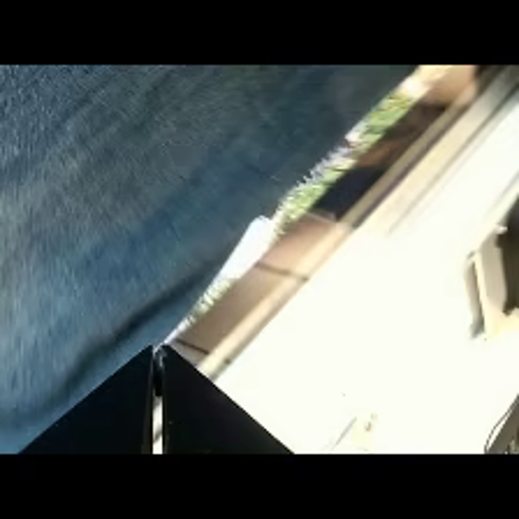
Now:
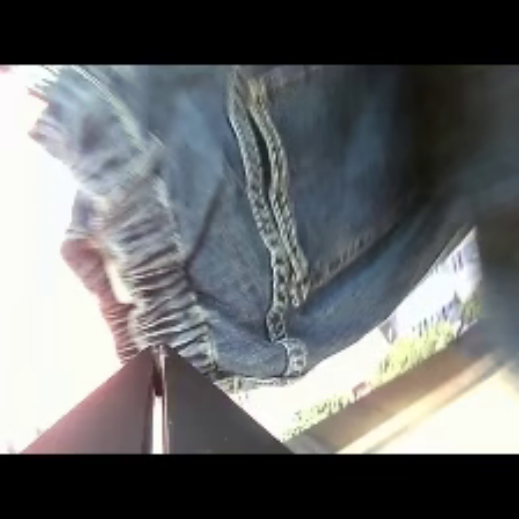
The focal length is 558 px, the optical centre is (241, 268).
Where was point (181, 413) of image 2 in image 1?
on the gripper
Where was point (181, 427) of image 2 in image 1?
on the gripper
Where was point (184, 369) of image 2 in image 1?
on the gripper
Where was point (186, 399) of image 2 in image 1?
on the gripper
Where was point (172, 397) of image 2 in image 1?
on the gripper
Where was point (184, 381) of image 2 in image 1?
on the gripper
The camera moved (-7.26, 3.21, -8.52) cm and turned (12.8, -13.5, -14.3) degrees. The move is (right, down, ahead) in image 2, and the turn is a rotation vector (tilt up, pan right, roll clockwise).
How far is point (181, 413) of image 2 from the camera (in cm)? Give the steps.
Same point in image 1: it moves with the camera, so can't triangulate
Estimated depth ≈ 11.5 cm
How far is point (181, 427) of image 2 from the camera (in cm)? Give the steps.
Same point in image 1: it moves with the camera, so can't triangulate
Estimated depth ≈ 10.9 cm
